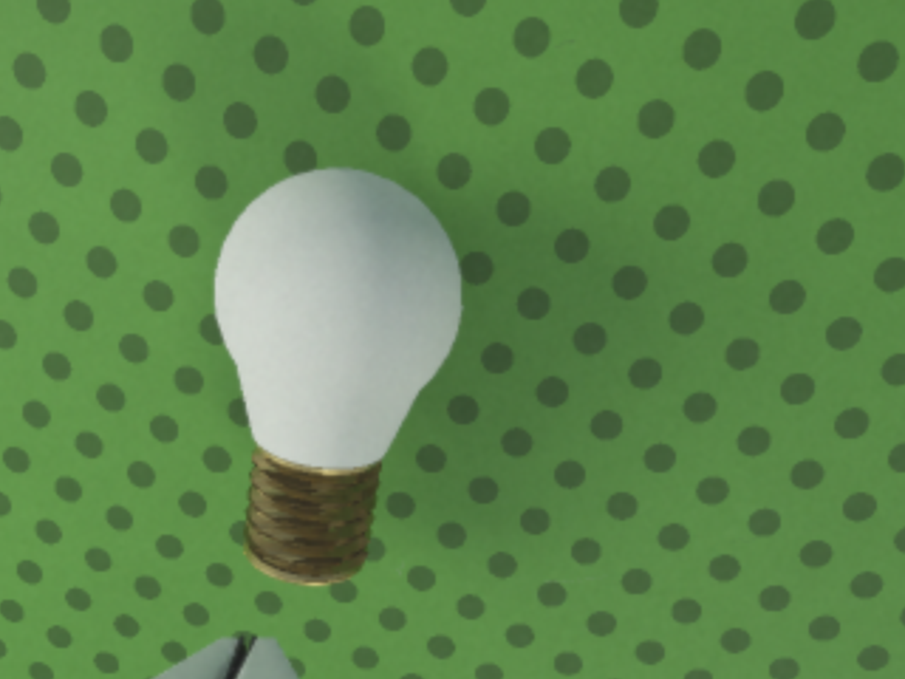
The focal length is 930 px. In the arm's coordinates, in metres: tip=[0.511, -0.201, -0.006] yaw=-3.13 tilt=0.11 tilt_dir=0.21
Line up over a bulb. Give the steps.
Bulb: pixel (329, 355)
Going straight down, the gripper lands at: (335, 495)
Offset right in the picture ~ 0.003 m
Offset up in the picture ~ 0.031 m
Picture right, in the arm's axes = (cos(yaw), sin(yaw)) = (cos(-3.13), sin(-3.13)) = (-1.000, -0.012)
Picture up, in the arm's axes = (-sin(yaw), cos(yaw)) = (0.012, -1.000)
Move = offset right * picture right + offset up * picture up = 0.003 * (-1.000, -0.012) + 0.031 * (0.012, -1.000) = (-0.003, -0.031) m
New position = tip + move = (0.511, -0.201) + (-0.003, -0.031) = (0.508, -0.232) m
Length of the move = sqrt((-0.003)**2 + (-0.031)**2) = 0.031 m
Lined up before the move (within 0.02 m)? 0.031 >= 0.02, so no
